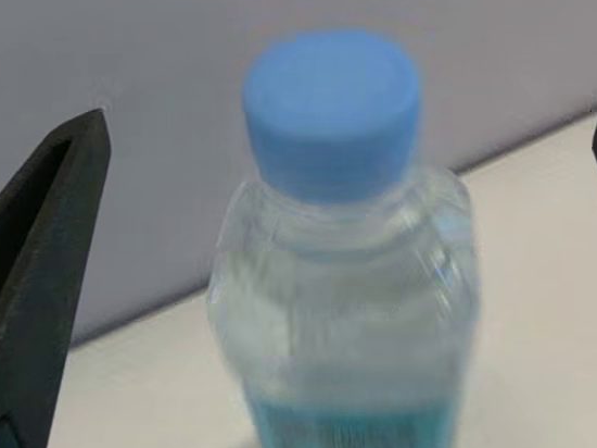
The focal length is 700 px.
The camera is 25 cm above the table.
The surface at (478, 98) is 4 cm above the table.
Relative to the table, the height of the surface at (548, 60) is 5 cm.
